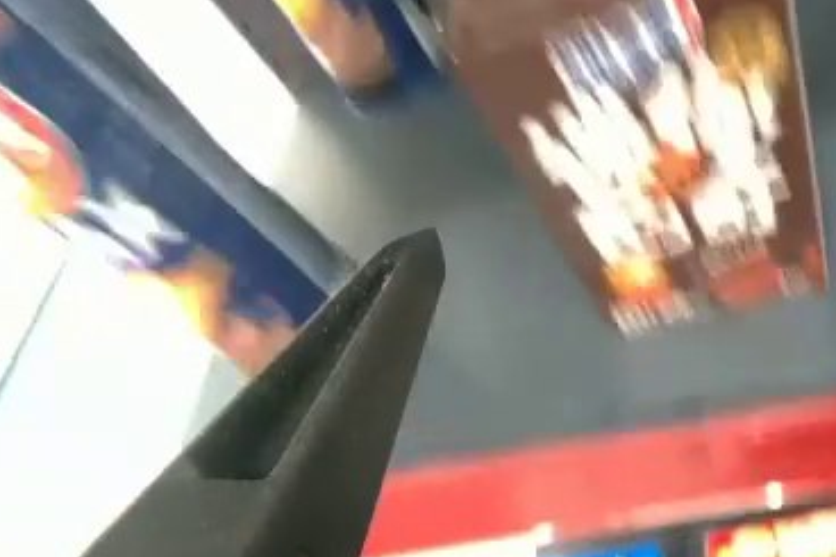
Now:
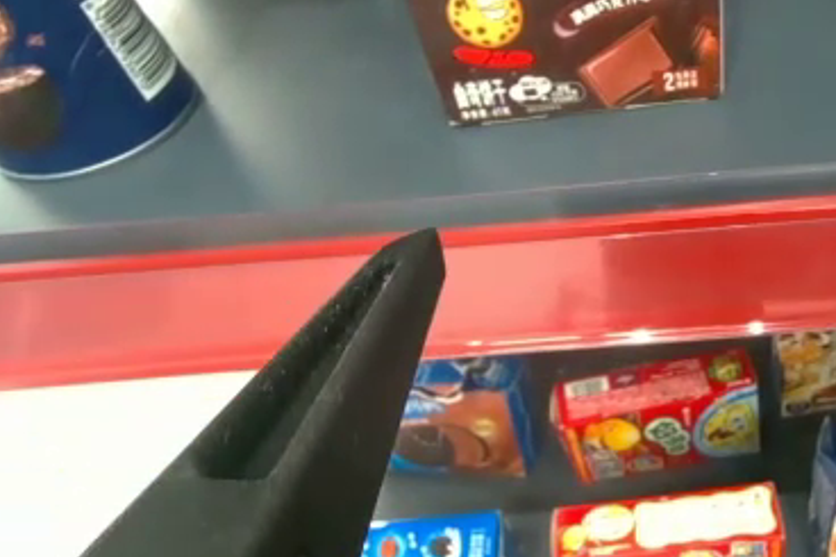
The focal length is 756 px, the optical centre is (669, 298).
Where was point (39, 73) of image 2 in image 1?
hidden
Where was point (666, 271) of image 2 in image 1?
[797, 447]
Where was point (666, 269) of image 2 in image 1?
[797, 445]
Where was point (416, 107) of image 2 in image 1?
[571, 312]
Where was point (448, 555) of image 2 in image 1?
out of view
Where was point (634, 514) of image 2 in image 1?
[777, 538]
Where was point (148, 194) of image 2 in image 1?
hidden
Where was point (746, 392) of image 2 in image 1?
out of view
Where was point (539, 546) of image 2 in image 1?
out of view
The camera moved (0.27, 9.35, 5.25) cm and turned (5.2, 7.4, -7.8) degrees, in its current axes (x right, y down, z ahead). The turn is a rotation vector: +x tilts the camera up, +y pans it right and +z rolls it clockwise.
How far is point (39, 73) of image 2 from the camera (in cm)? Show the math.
Match in image 1: hidden, so can't triangulate
Estimated depth ~ 22.5 cm
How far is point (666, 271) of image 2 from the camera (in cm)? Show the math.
Match in image 1: (797, 447)
Lens distortion: small
Corrected for the turn = (797, 447) rotated by (-5.2, -7.4, 7.8) degrees = (674, 527)
Shift in y = 527 - 271 = 256 px
Pixels from centre = 527 - 298 = 229 px
Depth = (focal length * move down - pixels from centre * move ahead) / shift = (756 * 9.35 - 229 * 5.25) / 256 = (7068.6 - 1202.25) / 256 = 5866.35 / 256 = 22.9 cm
